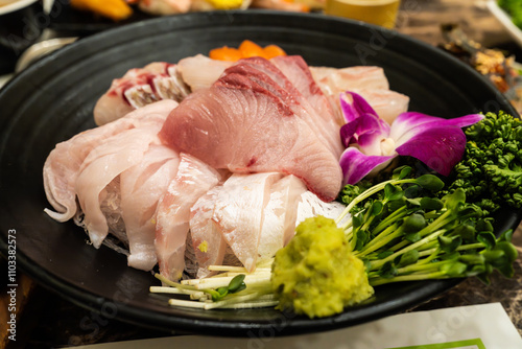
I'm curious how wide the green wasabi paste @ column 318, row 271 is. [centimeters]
3.3cm.
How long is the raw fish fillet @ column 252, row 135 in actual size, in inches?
3.0in.
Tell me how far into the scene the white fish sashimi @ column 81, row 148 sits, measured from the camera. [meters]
0.262m.
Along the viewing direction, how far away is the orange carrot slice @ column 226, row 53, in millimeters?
318mm.
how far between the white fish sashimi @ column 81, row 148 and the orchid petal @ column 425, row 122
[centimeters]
15.3cm.
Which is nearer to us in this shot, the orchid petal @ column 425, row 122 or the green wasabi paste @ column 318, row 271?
The green wasabi paste.
